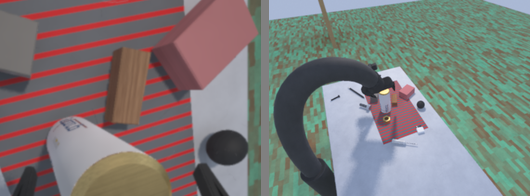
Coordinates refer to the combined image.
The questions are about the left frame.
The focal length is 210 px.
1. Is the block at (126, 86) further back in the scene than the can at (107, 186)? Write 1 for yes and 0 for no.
1
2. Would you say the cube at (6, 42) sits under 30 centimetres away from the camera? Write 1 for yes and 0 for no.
1
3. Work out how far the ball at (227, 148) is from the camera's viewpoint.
25 centimetres.
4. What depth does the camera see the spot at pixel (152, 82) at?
25 centimetres.
